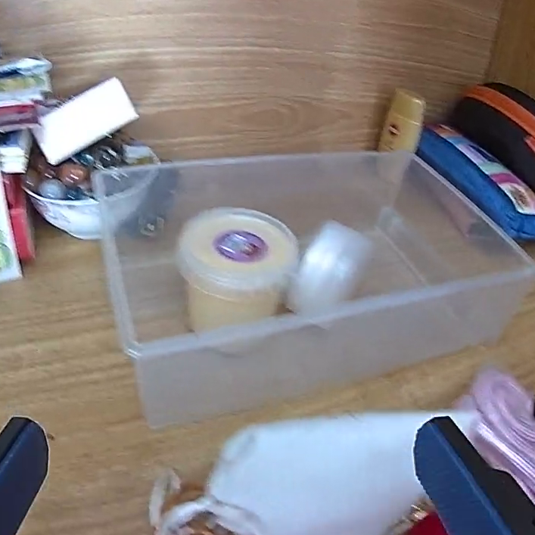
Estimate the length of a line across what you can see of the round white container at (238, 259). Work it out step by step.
Actual size ≈ 6.7 cm
Opposite edges: (183, 274), (298, 251)
Size in pixels = √((298 - 183)² + (274 - 251)²) = 117 px
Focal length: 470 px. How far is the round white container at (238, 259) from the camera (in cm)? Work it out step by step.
Distance = focal length × actual size / size in pixels = 470 × 6.7 / 117 = 26.9 cm
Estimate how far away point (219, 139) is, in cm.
42.7
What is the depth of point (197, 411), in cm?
23.9
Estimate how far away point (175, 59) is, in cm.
36.4
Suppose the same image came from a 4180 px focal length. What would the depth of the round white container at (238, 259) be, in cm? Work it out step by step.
Distance = focal length × actual size / size in pixels = 4180 × 6.7 / 117 = 239.4 cm
